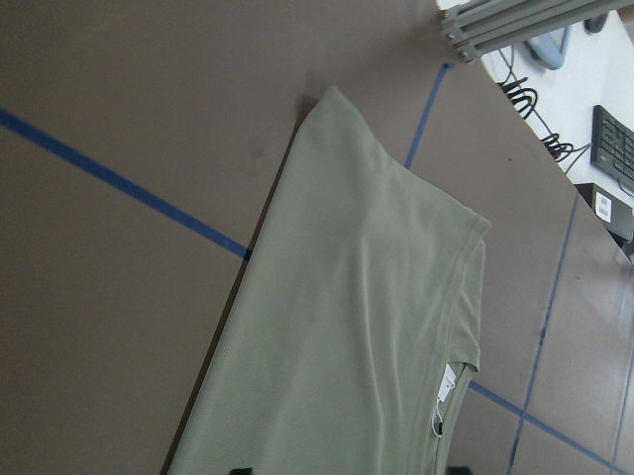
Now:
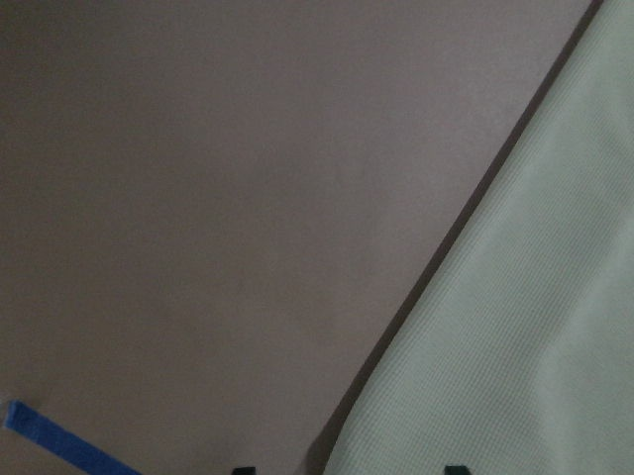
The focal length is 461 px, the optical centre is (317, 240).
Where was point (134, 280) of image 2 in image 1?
out of view
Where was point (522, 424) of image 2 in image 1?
out of view
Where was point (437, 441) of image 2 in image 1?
out of view
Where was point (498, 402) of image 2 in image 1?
out of view
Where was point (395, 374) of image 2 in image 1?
out of view
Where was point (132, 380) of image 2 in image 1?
out of view
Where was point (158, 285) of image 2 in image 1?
out of view
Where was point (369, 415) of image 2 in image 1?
out of view
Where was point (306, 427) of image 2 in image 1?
out of view
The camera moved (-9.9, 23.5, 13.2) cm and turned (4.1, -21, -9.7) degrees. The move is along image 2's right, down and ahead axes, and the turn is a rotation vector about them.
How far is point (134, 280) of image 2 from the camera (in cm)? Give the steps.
Match in image 1: out of view, so can't triangulate
Estimated depth ≈ 18.8 cm
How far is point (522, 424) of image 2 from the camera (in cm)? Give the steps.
Match in image 1: out of view, so can't triangulate
Estimated depth ≈ 23.5 cm
